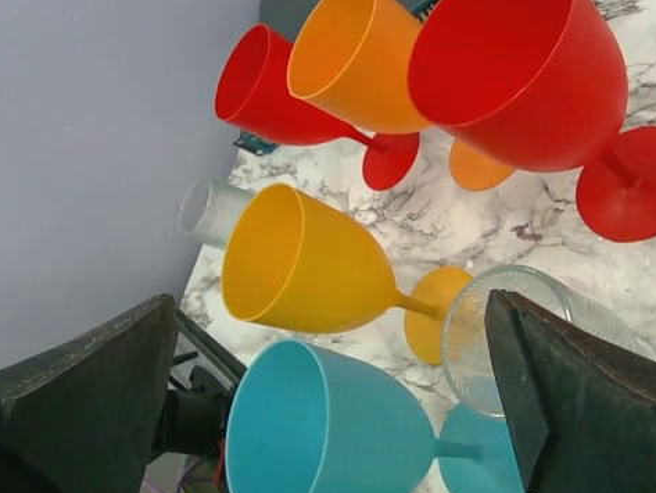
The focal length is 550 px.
Between the surface at (x=79, y=82) and the surface at (x=479, y=399), the nearer to the camera turns out to be the surface at (x=479, y=399).
Between the surface at (x=258, y=129) and the surface at (x=13, y=54), the nearer to the camera turns out to be the surface at (x=258, y=129).
From where the picture was taken, the surface at (x=108, y=110) is about 29.6 inches away.
The depth of the surface at (x=210, y=20) is 31.5 inches.
The distance between the lens and the surface at (x=207, y=435) is 22.6 inches.
